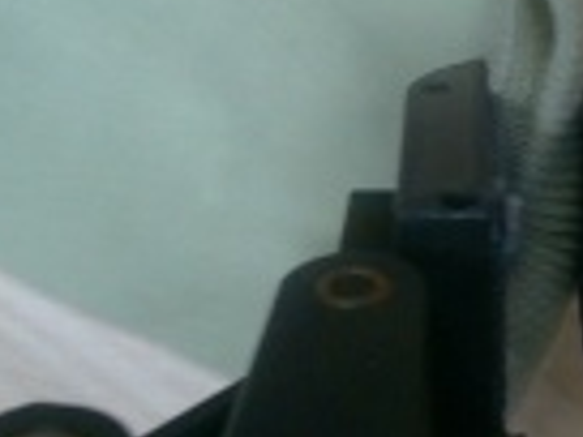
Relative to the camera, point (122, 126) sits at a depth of 14.0 cm.
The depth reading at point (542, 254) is 9.9 cm.
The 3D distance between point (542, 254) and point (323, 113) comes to 3.7 cm.
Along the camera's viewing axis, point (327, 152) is 12.3 cm out.
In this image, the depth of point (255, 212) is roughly 13.2 cm.
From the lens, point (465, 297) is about 7.7 cm away.
